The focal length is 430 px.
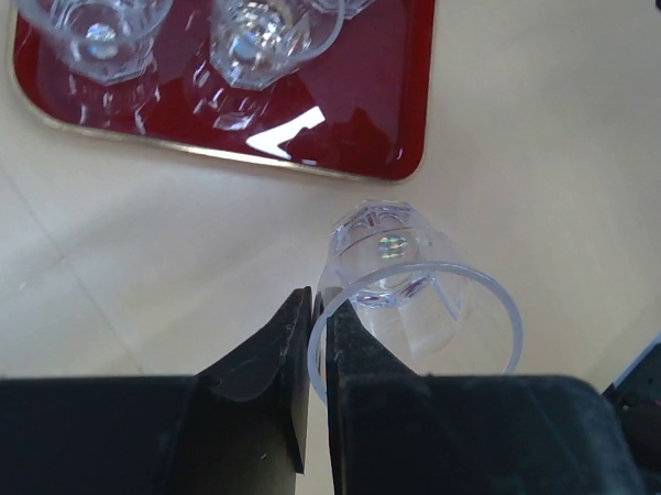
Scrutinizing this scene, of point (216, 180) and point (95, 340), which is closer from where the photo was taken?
point (95, 340)

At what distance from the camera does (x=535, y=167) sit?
368 millimetres

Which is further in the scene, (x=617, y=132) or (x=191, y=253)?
(x=617, y=132)

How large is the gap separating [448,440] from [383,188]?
284 mm

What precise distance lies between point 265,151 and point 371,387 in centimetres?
25.0

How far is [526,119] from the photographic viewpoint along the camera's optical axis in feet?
1.194

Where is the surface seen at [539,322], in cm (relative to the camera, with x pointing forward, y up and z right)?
(37.1, -6.6, 18.3)

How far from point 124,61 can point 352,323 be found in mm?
206

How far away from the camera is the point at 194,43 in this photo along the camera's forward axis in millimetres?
252

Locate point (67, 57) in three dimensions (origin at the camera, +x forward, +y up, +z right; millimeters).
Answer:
(221, 97, -135)

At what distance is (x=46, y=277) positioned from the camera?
0.742ft

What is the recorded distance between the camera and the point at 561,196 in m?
0.382

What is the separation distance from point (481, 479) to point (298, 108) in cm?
27.3

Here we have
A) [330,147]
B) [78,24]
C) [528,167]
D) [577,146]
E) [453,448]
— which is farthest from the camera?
[577,146]

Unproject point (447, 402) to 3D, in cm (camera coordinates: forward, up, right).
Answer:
(3.2, -1.2, 0.9)

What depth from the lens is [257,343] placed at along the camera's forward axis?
96 mm

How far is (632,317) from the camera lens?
425 mm

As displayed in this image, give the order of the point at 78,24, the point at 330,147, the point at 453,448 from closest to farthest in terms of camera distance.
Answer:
the point at 453,448 < the point at 78,24 < the point at 330,147

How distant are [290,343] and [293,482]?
2.7cm

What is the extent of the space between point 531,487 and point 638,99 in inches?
20.58

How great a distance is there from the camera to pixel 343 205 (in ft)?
0.967

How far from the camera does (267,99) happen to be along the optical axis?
10.65 inches
